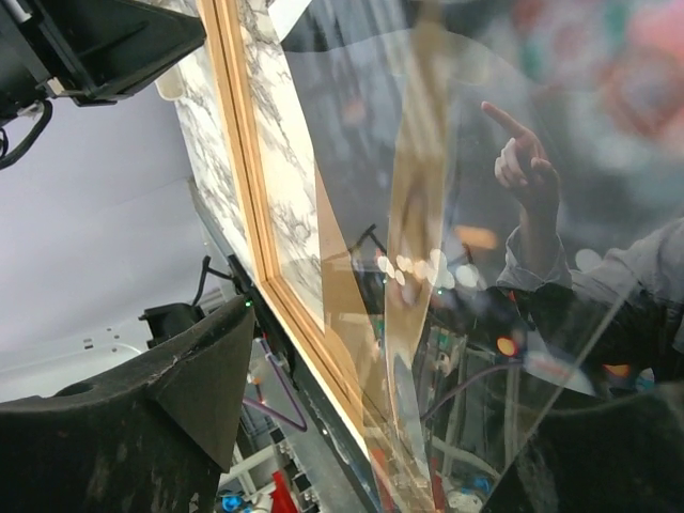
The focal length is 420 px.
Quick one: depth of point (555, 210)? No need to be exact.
around 12 centimetres

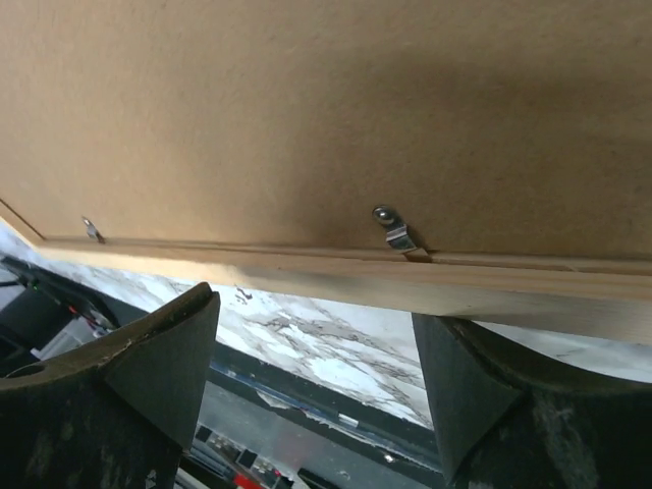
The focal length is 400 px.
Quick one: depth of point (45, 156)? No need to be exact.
around 19 centimetres

